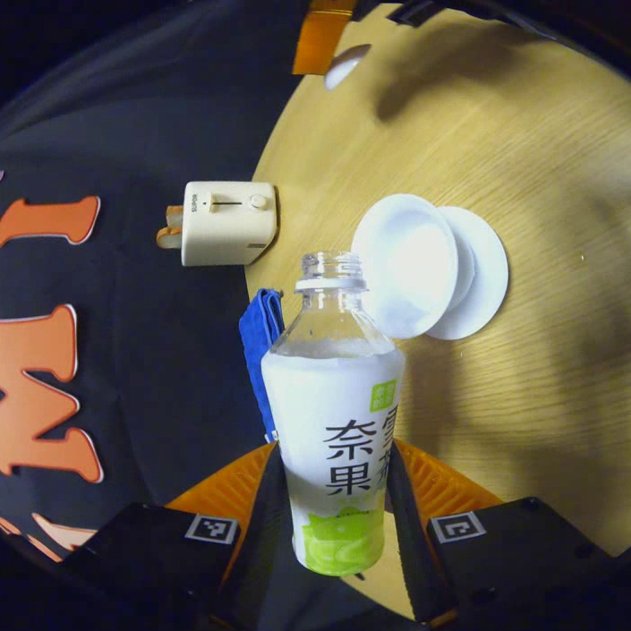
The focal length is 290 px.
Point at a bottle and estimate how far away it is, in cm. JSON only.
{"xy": [332, 361], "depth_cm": 9.3}
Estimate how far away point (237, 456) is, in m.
0.504
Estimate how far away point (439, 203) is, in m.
0.175
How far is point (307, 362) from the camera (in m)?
0.094
